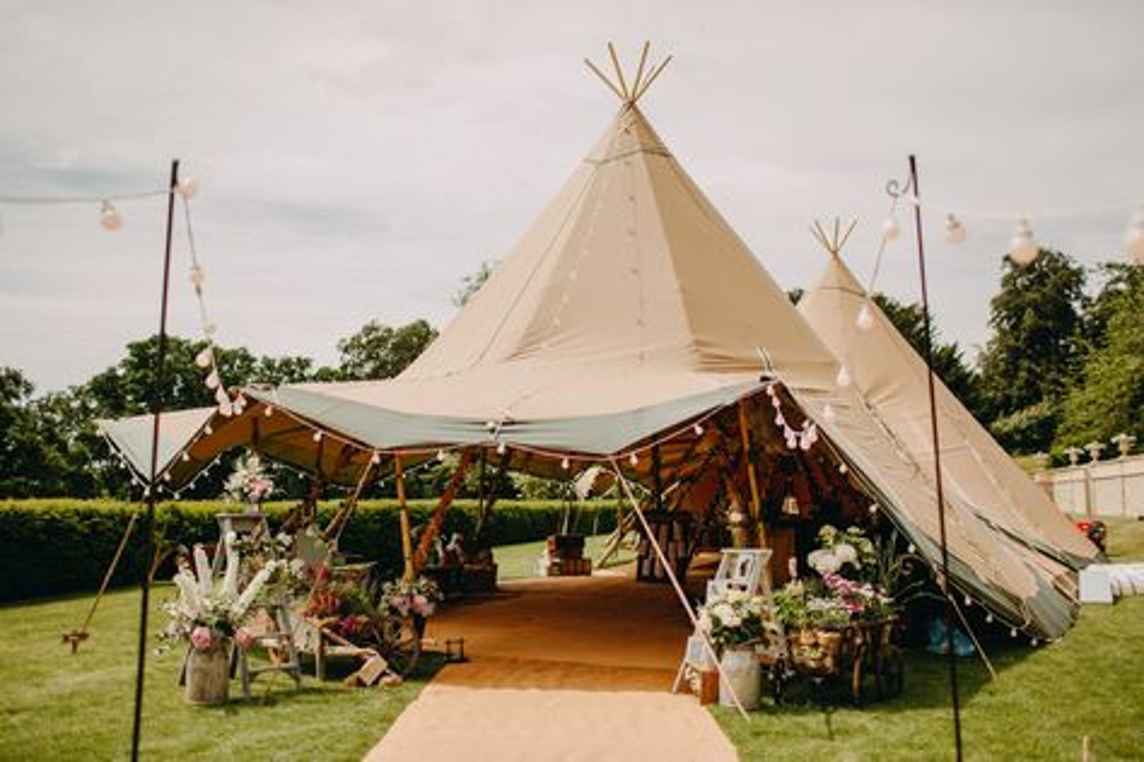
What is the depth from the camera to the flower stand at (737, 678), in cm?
585.9
